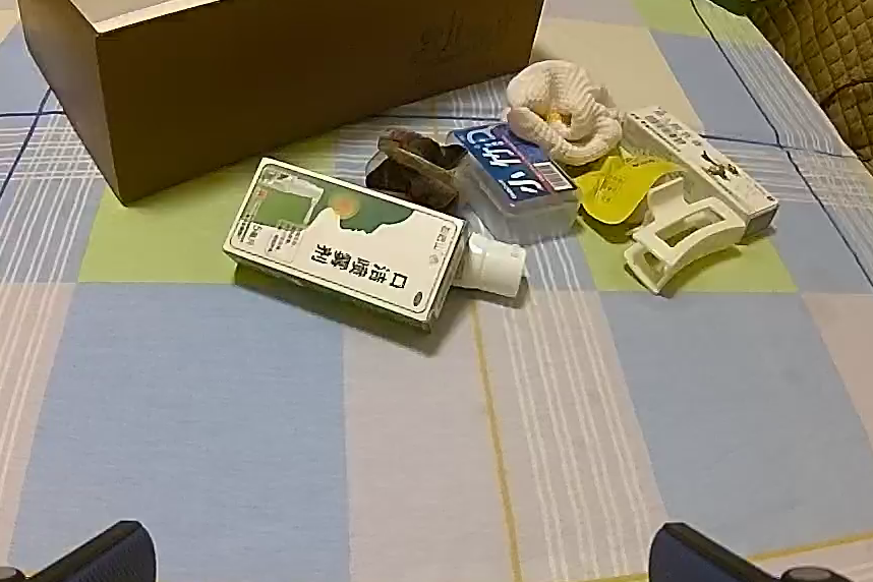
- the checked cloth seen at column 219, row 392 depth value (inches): 13.9
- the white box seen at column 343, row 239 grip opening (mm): 56
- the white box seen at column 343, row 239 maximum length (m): 0.117
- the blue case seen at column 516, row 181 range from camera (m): 0.437
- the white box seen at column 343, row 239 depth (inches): 14.8
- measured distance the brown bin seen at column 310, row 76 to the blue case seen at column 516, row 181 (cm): 14.5
